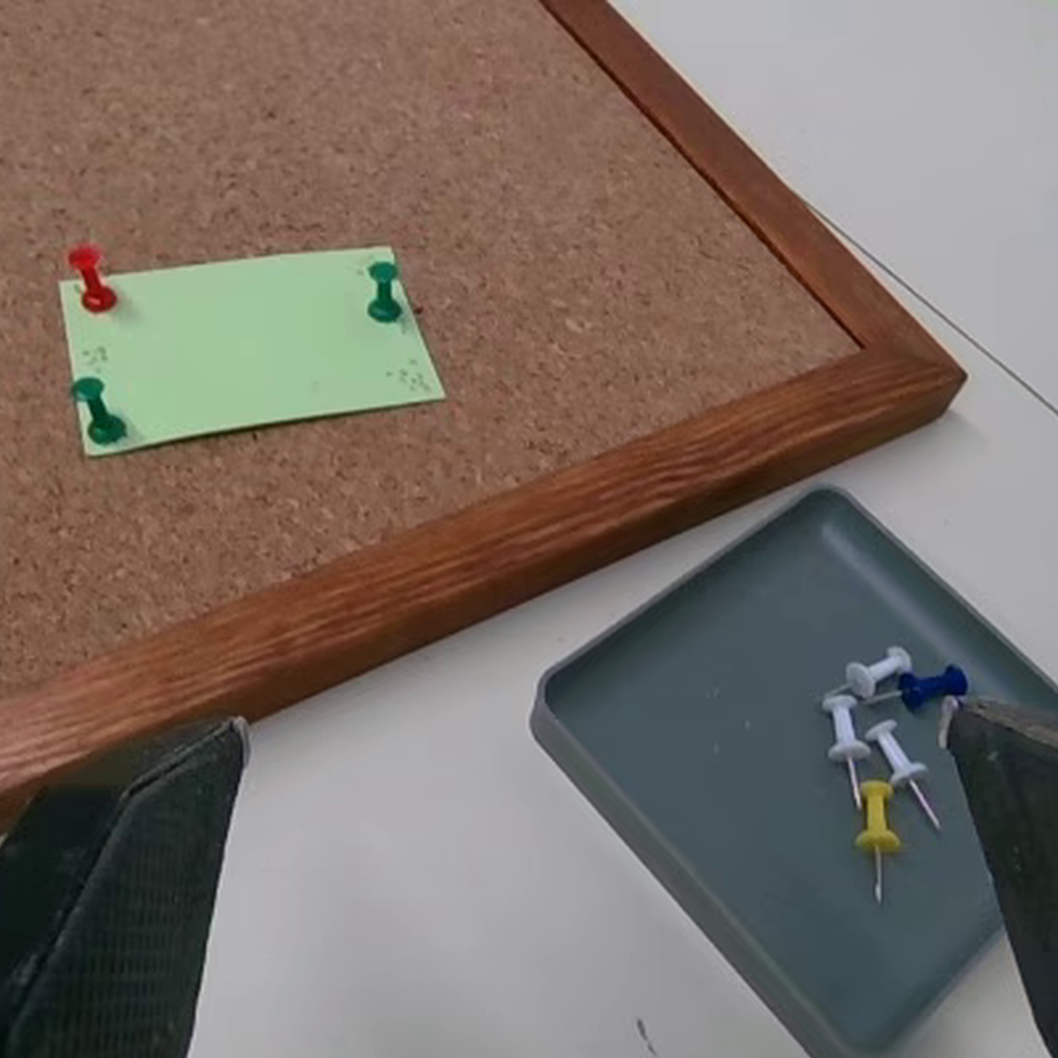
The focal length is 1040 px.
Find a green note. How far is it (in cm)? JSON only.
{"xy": [228, 345], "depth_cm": 22.5}
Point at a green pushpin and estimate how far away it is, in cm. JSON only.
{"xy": [104, 429], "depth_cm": 20.9}
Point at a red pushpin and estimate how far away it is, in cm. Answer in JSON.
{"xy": [99, 297], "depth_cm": 22.5}
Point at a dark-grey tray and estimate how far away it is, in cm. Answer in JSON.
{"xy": [686, 726], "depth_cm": 20.3}
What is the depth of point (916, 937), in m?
0.188
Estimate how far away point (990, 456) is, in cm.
25.2
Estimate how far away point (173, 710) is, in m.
0.184
